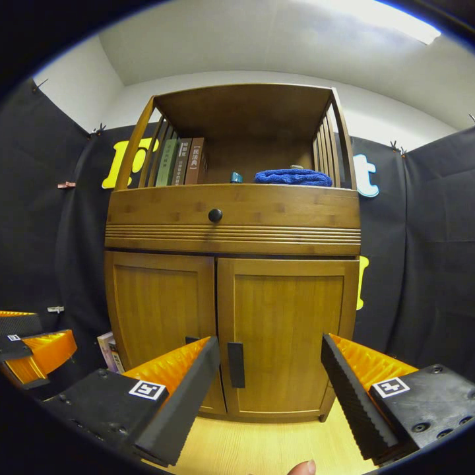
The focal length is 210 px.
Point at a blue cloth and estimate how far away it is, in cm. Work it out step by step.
Pixel: (291, 175)
Edges: (255, 174), (331, 178)
Span in pixels = √((331 − 255)² + (178 − 174)²) = 76 px
Actual span ≈ 18.4 cm
Depth = focal length × actual span ÷ span in pixels = 210 × 18.4 ÷ 76 = 50.8 cm
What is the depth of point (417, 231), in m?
0.994
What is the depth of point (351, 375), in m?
0.082
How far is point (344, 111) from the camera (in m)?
1.114
